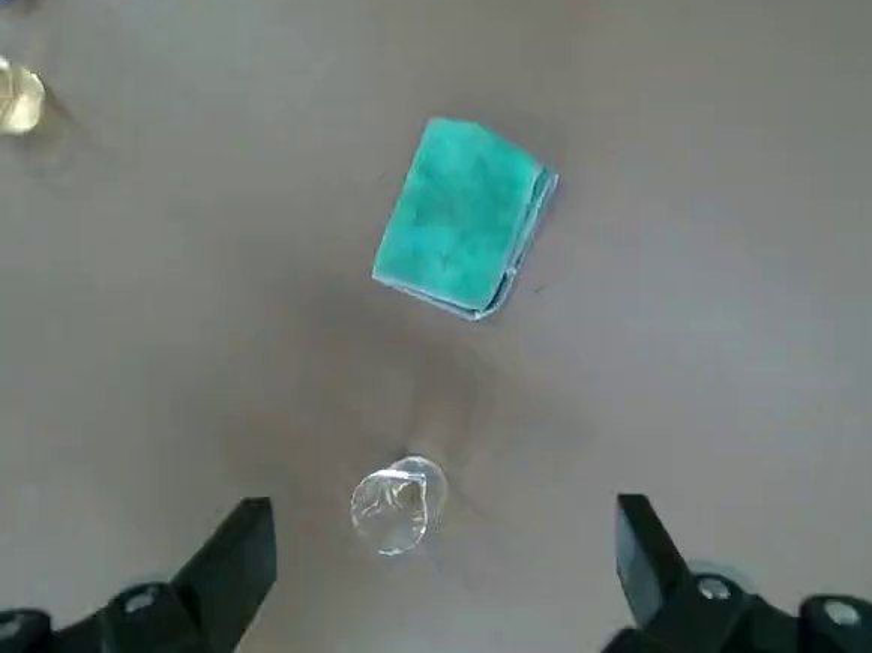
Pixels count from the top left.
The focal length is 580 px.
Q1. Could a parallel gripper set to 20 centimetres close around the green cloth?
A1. yes

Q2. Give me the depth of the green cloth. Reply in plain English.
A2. About 48.0 centimetres from the camera.

